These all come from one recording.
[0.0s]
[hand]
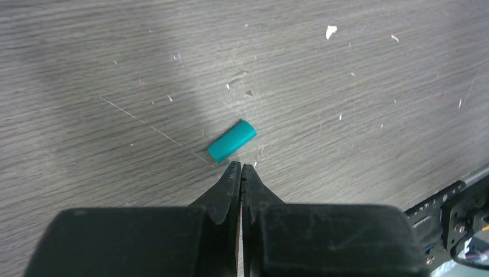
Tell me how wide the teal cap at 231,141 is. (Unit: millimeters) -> 12 millimeters.
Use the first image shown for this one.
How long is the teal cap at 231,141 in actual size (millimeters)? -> 31 millimeters.
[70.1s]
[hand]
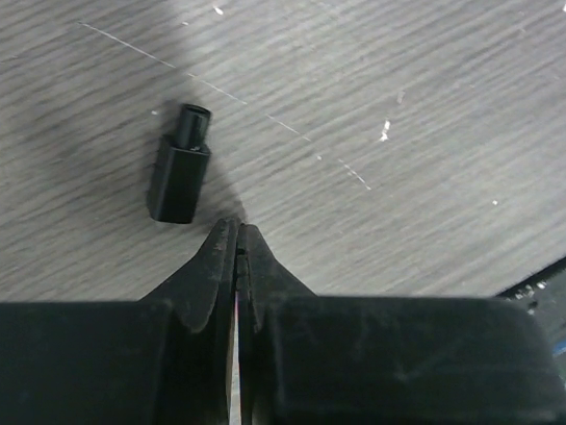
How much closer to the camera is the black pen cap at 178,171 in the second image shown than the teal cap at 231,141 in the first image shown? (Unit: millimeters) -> 27 millimeters.
